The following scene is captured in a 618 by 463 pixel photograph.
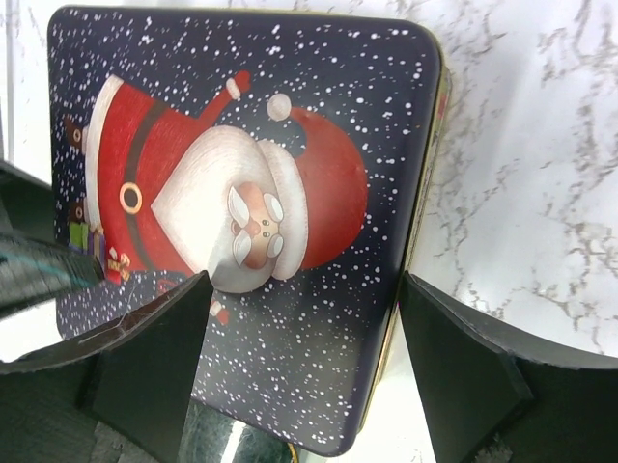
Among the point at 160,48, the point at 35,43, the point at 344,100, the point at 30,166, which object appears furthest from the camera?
the point at 30,166

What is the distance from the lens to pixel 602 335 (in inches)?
6.07

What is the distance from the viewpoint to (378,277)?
0.130 meters

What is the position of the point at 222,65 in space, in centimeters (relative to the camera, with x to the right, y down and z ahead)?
(-3.0, -6.0, 13.4)

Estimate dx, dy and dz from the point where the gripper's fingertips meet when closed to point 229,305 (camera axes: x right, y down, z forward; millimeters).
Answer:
(-30, 9, 6)

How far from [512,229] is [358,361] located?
0.290 feet

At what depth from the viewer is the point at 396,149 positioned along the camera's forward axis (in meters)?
0.119

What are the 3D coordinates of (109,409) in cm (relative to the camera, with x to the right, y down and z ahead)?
(-4.0, 3.5, 7.5)

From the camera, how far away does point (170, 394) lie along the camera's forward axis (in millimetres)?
106

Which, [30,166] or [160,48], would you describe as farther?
[30,166]

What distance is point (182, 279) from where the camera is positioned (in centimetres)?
16.1

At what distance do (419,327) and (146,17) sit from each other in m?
0.150

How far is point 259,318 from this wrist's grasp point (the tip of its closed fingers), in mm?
22

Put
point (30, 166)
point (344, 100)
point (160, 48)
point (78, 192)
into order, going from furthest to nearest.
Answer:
point (30, 166) → point (78, 192) → point (160, 48) → point (344, 100)

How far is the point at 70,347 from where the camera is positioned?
0.079 m

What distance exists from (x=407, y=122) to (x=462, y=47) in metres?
0.071

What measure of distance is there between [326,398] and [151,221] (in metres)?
0.103

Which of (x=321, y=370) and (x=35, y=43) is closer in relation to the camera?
(x=321, y=370)

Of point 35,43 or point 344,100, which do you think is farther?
point 35,43

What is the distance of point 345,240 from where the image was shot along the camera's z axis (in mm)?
131

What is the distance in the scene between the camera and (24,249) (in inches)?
6.00

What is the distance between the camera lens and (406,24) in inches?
4.43

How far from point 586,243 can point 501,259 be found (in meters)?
0.032

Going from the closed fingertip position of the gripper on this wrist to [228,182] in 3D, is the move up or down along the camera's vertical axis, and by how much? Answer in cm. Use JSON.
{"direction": "up", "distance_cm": 4.0}

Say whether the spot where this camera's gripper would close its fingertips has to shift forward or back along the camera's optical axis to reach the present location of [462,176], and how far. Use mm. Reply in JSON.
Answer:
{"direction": "forward", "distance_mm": 19}

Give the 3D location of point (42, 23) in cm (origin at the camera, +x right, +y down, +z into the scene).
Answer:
(-19.4, -15.3, 27.3)

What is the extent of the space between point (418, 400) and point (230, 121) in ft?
0.540
